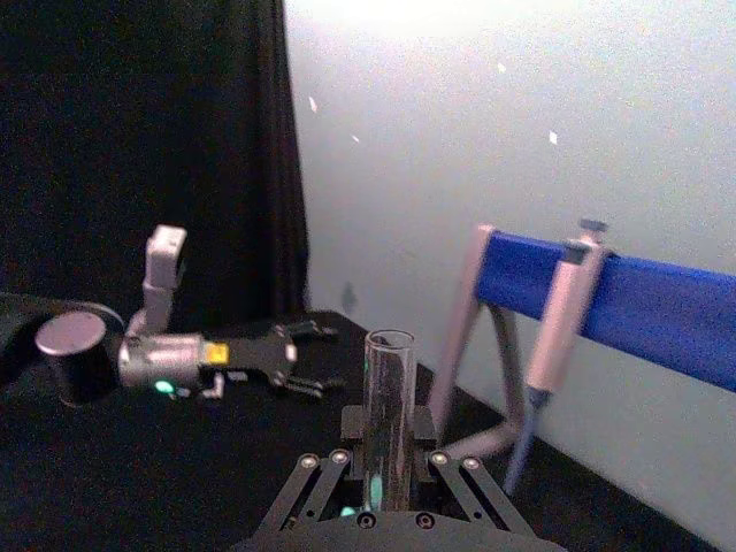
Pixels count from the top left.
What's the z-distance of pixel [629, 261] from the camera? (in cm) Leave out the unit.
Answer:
33.3
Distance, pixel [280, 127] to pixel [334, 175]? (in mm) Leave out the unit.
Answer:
208
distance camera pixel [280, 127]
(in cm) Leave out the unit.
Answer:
102.7
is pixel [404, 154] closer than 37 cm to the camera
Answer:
No.
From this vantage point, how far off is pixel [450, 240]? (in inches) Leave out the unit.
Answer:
26.0
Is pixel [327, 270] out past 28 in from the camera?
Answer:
Yes.
